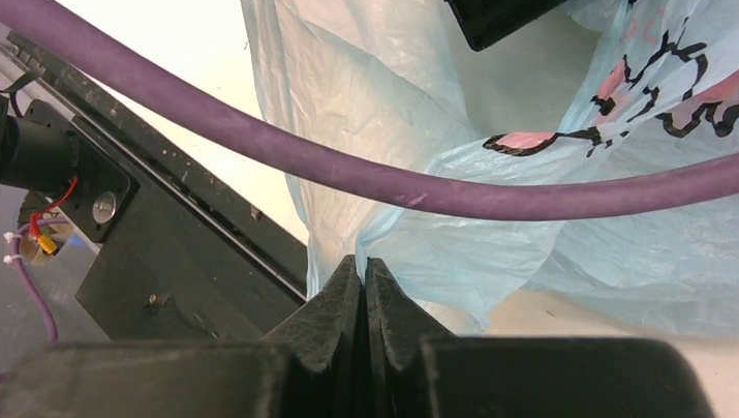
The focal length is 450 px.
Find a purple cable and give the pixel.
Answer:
(349, 175)

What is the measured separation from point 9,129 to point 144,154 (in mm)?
107

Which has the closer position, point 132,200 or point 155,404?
point 155,404

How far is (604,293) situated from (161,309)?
0.331m

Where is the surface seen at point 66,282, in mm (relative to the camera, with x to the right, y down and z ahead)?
(-289, 71, 425)

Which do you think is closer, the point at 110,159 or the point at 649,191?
the point at 649,191

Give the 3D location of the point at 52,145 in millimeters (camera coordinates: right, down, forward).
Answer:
(-294, -59, 413)

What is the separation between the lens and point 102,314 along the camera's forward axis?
1.304 ft

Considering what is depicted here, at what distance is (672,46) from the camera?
0.533 ft

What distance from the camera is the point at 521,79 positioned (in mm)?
288

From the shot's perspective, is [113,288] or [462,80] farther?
[113,288]

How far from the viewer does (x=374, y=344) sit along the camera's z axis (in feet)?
0.263

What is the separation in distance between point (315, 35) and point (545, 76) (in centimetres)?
15.2

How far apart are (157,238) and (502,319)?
0.294 meters

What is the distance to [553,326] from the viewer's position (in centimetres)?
26.3

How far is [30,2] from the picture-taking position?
7.2 centimetres

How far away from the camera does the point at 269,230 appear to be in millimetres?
350

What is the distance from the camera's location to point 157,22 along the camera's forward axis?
44.4 centimetres
